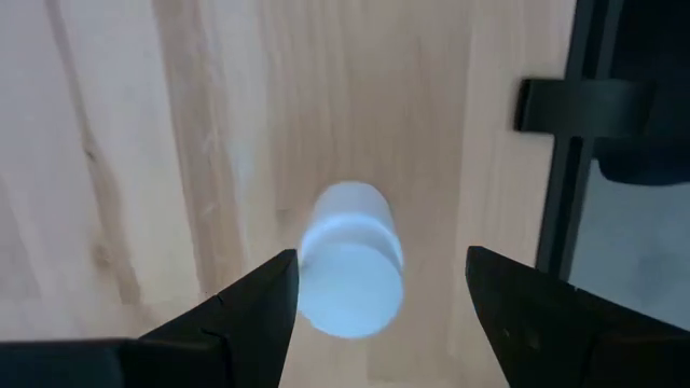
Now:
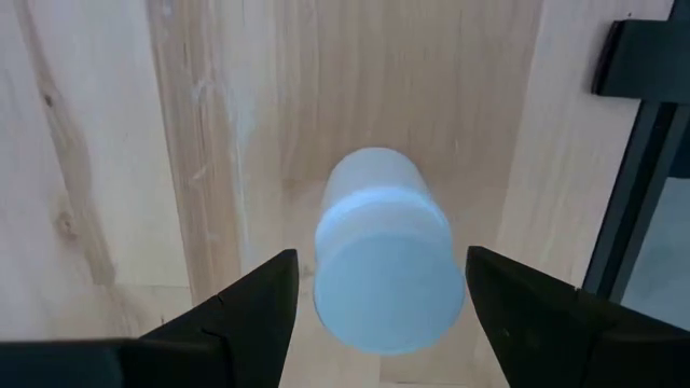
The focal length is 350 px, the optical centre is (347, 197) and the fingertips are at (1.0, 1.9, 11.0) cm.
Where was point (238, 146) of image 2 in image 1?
[240, 186]
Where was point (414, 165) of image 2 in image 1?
[380, 193]
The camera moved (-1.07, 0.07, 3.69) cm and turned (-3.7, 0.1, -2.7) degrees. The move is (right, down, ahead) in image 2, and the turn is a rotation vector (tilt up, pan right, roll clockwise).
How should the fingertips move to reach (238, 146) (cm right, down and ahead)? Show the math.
Same point in image 1: (240, 186)
Lens distortion: small
With the camera's turn undone = (240, 186) rotated by (3.7, -0.1, 2.7) degrees = (240, 158)
Disparity in y = 158 - 146 = 12 px
Pixels from centre = 158 - 197 = -39 px
Depth = (focal length × move down - pixels from centre × move ahead) / disparity = (350 × 0.07 - (-39) × 3.69) / 12 = (24.5 - (-143.91)) / 12 = 168.41 / 12 = 14.0 cm
Right of the camera = (x - centre x) × depth / focal length = (238 - 347) × 14.0 / 350 = -4.4 cm
Down from the camera = (y - centre y) × depth / focal length = (146 - 197) × 14.0 / 350 = -2.0 cm
From the fingertips = (right, down, depth) - fingertips = (-4.4, -2.0, 14.0) - (1.0, 1.9, 11.0) = (-5.4, -3.9, 3.0) cm
Would the fingertips close on that exact spot? no
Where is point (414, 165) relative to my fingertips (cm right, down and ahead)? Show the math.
Same point in image 1: (380, 193)
Lens distortion: small
With the camera's turn undone = (380, 193) rotated by (3.7, -0.1, 2.7) degrees = (380, 172)
Disparity in x = 380 - 414 = -34 px
Pixels from centre = 380 - 347 = 33 px
Depth = (focal length × move right - pixels from centre × move ahead) / disparity = (350 × (-1.07) - 33 × 3.69) / (-34) = (-374.5 - 121.77) / (-34) = -496.27 / (-34) = 14.6 cm
Right of the camera = (x - centre x) × depth / focal length = (414 - 347) × 14.6 / 350 = 2.8 cm
Down from the camera = (y - centre y) × depth / focal length = (165 - 197) × 14.6 / 350 = -1.3 cm
From the fingertips = (right, down, depth) - fingertips = (2.8, -1.3, 14.6) - (1.0, 1.9, 11.0) = (1.8, -3.2, 3.6) cm
Would the fingertips close on that exact spot? no
